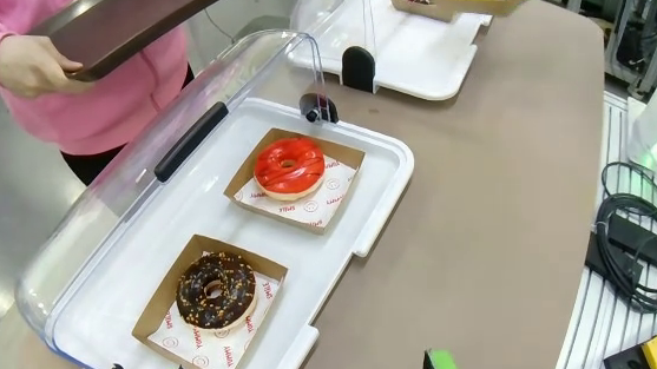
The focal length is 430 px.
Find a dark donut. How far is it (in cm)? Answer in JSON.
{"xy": [222, 272], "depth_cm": 46.9}
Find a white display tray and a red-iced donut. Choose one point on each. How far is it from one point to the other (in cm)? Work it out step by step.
White display tray: at (94, 317), depth ≈ 49.6 cm
Red-iced donut: at (290, 166), depth ≈ 53.7 cm
Difference across the image ≈ 31.4 cm
Depth difference = 53.7 − 49.6 = 4.1 cm
Distance = √(difference across the image² + depth difference²) = √(31.4² + 4.1²) = 31.7 cm
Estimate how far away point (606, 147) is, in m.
0.710
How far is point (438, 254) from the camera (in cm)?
48.6
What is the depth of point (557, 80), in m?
0.626
